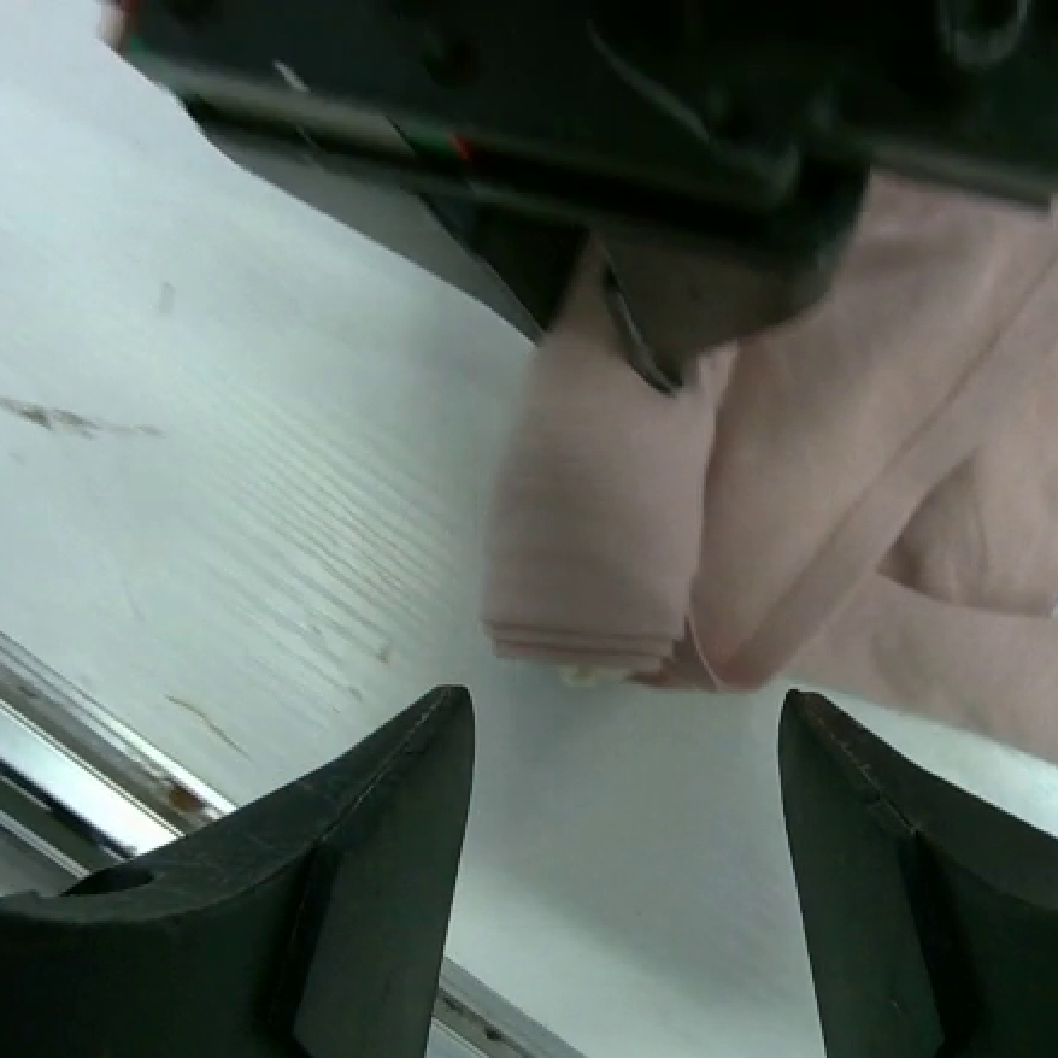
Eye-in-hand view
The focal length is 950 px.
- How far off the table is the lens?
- 175 mm.
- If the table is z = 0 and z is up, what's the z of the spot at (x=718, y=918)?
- 0 mm.
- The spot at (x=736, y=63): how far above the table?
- 109 mm.
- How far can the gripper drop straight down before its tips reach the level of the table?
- 31 mm.
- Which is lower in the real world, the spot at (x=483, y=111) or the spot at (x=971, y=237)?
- The spot at (x=971, y=237).
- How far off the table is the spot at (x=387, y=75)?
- 102 mm.
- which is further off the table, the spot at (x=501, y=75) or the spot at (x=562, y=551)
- The spot at (x=501, y=75).
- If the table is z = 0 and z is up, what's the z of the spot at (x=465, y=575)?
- 0 mm.
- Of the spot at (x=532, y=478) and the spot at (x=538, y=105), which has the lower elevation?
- The spot at (x=532, y=478).
